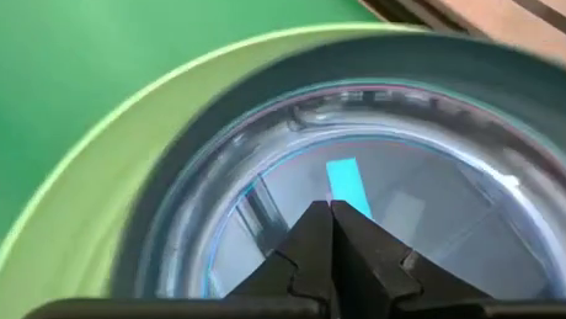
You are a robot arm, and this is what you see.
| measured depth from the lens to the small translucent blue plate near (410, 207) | 14.4 cm. |
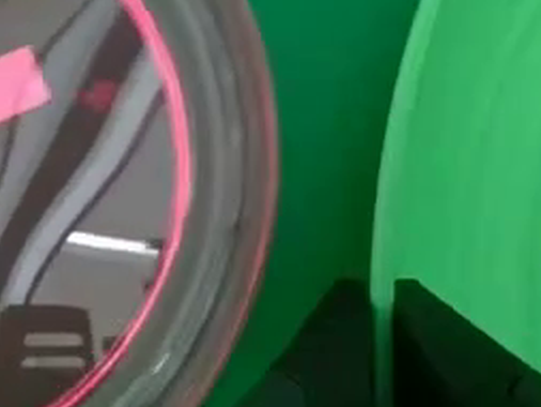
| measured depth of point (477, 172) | 12.7 cm. |
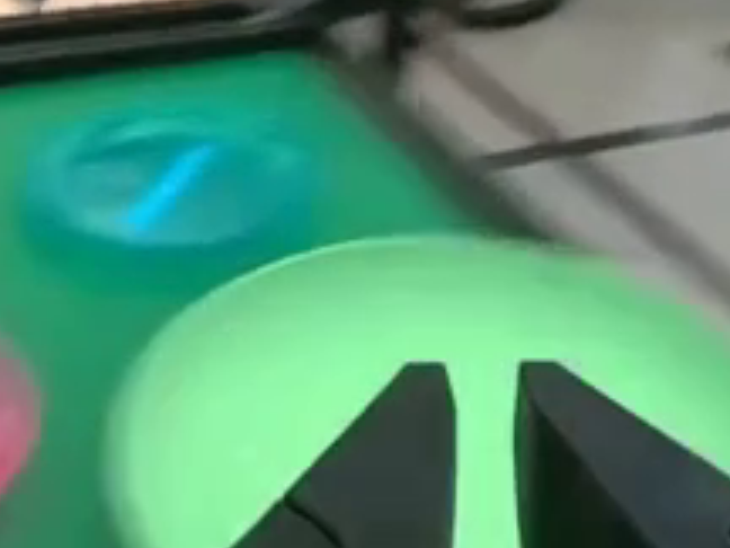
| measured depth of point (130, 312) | 51.0 cm. |
